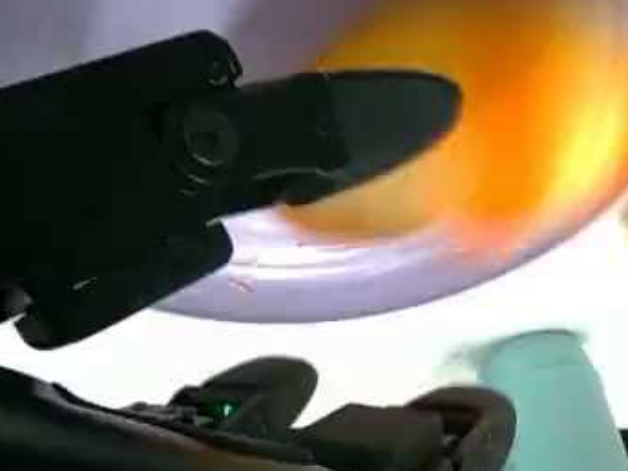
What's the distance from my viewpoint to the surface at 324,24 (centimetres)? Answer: About 19.1 cm.
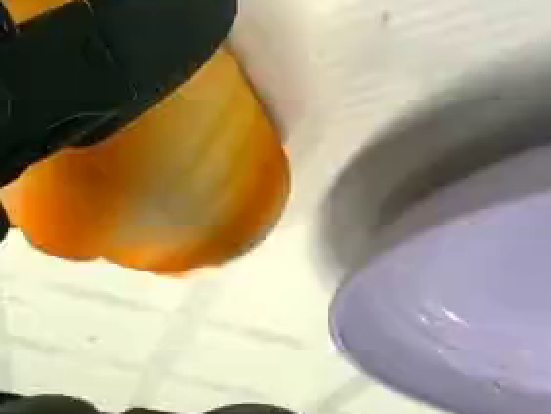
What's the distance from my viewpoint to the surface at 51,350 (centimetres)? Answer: About 39.7 cm.
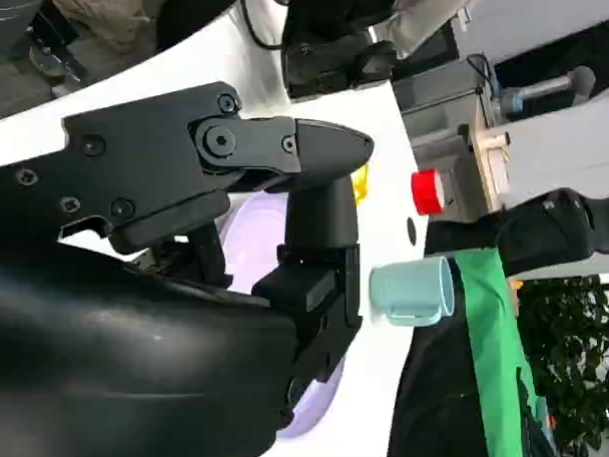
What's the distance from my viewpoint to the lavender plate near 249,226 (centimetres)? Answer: About 30.8 cm.
